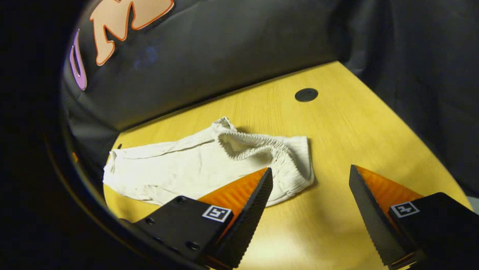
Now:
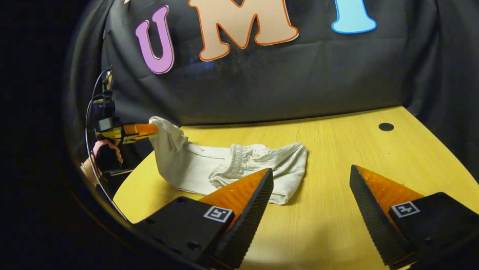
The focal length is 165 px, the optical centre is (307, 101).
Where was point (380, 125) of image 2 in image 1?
[298, 94]
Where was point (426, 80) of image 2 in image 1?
[365, 24]
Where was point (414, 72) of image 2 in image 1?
[343, 15]
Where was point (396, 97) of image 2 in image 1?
[324, 50]
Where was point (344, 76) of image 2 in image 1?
[234, 35]
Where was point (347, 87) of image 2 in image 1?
[242, 49]
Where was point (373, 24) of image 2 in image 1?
out of view
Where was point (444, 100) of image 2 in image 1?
[398, 50]
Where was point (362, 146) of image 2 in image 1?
[262, 130]
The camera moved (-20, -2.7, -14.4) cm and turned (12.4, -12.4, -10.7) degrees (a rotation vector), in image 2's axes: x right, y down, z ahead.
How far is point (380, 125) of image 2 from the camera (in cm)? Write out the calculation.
In image 1: (298, 94)
Lens distortion: too large to triangulate
Depth ≈ 53.4 cm
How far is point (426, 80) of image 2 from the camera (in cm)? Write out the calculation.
In image 1: (365, 24)
Lens distortion: too large to triangulate
Depth ≈ 58.2 cm
